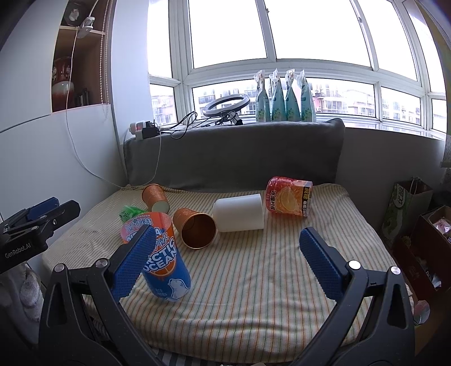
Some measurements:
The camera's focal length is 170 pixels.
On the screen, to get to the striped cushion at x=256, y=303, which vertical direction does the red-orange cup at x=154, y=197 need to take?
Down

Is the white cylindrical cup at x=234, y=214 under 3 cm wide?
No

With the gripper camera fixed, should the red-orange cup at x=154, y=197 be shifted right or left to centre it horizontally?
Right

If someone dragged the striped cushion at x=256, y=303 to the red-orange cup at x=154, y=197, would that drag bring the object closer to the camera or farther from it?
Farther

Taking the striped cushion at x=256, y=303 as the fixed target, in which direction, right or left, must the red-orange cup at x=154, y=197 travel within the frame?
Right

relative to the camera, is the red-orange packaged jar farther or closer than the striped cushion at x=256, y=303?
Farther

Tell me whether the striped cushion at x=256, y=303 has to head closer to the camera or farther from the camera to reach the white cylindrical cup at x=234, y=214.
Farther

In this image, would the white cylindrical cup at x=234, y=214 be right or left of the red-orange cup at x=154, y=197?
Right

